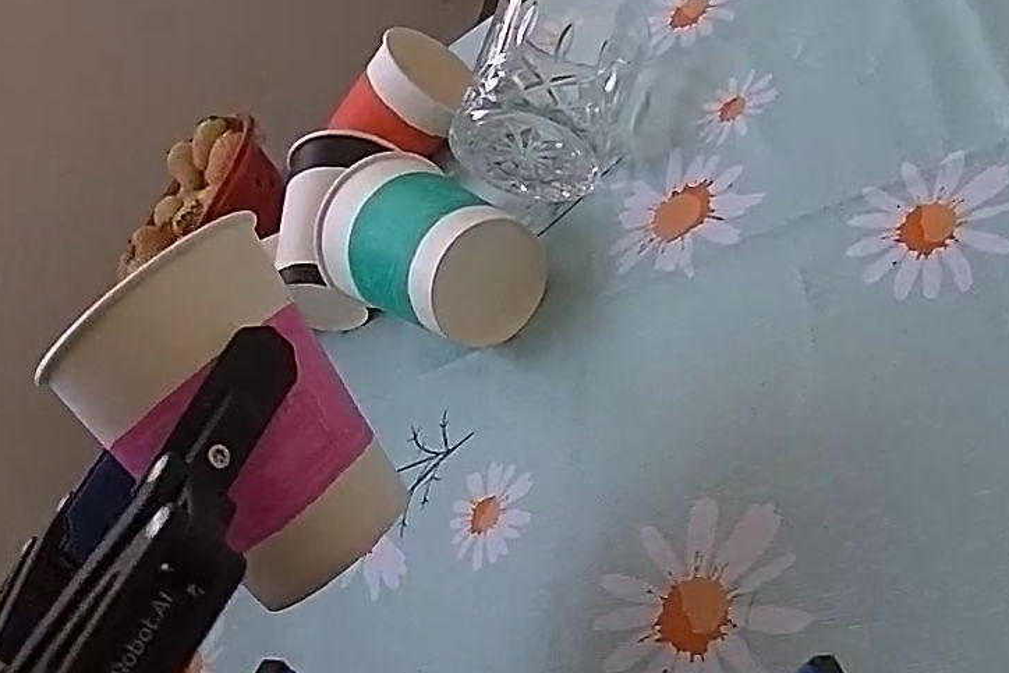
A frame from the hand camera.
[request] Let's figure out how wide the teal-banded cup @ (407, 237) is. [millimeters] Return JSON.
[reply] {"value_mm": 58}
[request] how far between the teal-banded cup @ (407, 237) and the red cup @ (414, 80)
[millimeters] Return JSON.
[reply] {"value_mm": 154}
